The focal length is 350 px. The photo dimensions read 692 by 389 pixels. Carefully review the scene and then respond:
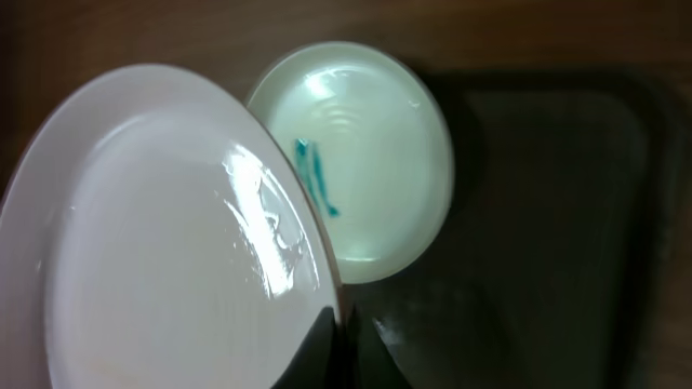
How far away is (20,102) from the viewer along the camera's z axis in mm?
550

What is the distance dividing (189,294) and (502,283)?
0.213 m

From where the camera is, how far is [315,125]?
0.290m

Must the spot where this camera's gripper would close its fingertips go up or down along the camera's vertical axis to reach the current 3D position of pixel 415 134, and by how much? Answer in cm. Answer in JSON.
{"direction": "up", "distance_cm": 7.7}

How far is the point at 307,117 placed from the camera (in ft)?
0.948

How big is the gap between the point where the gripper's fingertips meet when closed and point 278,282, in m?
0.023

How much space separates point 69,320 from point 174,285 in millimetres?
62

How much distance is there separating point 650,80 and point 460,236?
0.482 feet

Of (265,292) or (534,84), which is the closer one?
(265,292)

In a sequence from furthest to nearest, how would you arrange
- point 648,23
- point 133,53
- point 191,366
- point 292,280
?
point 133,53, point 648,23, point 191,366, point 292,280

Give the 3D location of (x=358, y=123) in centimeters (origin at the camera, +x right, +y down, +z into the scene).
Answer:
(1.2, -5.4, 27.5)

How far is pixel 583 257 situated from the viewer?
0.741ft

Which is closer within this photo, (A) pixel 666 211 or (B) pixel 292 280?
(B) pixel 292 280

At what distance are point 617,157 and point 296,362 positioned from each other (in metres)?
0.239

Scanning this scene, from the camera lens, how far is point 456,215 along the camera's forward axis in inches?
10.24

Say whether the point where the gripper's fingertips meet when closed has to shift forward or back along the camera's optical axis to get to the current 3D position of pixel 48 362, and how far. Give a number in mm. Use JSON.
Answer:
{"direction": "forward", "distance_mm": 53}

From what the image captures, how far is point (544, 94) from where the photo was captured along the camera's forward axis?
9.01 inches

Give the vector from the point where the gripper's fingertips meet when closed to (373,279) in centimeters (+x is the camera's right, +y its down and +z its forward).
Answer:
(2.5, 3.5, 19.0)

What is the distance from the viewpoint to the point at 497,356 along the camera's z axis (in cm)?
25.4

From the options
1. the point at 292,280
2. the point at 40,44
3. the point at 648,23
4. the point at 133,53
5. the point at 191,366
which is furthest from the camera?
the point at 40,44

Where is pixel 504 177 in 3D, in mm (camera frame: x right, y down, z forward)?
(112, -11, 243)

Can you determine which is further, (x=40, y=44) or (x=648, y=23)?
(x=40, y=44)

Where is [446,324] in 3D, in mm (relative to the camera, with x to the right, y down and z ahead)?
(80, 102, 270)

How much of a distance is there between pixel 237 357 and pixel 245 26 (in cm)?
31.5

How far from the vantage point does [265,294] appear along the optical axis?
0.107 m

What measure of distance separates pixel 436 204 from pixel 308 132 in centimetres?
12.0

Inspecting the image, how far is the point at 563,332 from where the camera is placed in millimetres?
234
